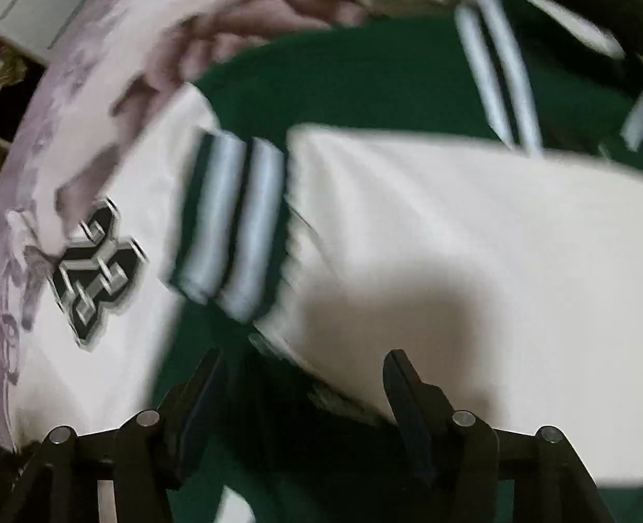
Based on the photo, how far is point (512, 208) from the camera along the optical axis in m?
0.172

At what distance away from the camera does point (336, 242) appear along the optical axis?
182 mm

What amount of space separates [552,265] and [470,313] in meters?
0.064

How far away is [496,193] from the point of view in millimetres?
175

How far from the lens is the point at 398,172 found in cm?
18.6

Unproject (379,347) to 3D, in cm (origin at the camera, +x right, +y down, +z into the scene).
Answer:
(3.3, 4.8, 17.3)

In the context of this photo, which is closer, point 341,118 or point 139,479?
point 139,479

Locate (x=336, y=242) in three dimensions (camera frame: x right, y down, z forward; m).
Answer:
(0.008, -0.011, 0.182)

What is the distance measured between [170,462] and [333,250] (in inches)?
5.49

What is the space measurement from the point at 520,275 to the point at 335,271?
112mm

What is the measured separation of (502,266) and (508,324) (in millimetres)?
34

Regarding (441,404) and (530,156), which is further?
(530,156)

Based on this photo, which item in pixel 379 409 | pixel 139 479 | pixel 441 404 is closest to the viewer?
pixel 139 479

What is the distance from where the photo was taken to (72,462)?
0.163 ft

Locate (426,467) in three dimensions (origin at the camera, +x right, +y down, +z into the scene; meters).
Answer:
(0.028, 0.053, 0.068)

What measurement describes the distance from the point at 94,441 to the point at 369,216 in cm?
16.9

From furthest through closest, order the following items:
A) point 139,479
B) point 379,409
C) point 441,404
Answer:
point 379,409, point 441,404, point 139,479

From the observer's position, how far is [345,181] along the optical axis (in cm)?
18.6

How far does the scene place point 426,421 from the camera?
0.252 feet

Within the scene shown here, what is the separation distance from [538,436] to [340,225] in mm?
146

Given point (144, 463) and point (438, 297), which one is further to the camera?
point (438, 297)

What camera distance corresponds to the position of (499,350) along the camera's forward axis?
0.160 metres

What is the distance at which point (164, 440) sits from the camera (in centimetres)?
6.7
